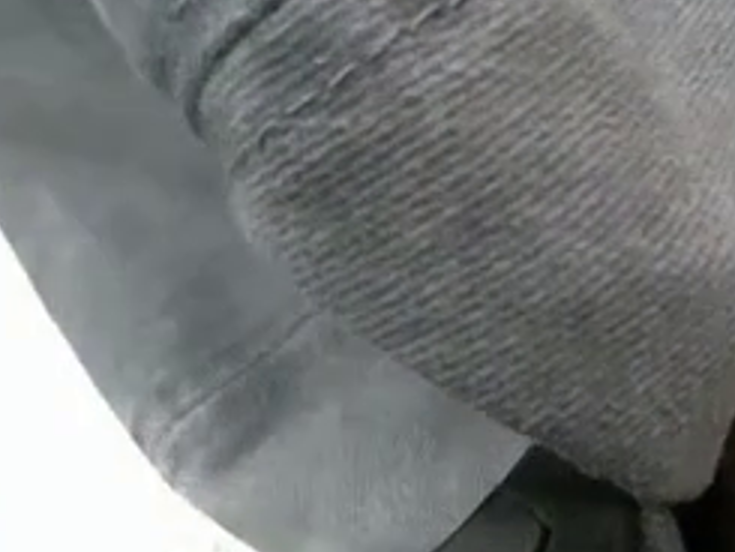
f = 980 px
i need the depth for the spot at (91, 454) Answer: 22.4 in.
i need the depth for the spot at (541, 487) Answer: 2.9 in.
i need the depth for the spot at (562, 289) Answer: 3.0 in.
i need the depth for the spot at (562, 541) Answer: 2.6 in.
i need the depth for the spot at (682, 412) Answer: 3.0 in.
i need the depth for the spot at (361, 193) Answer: 3.1 in.
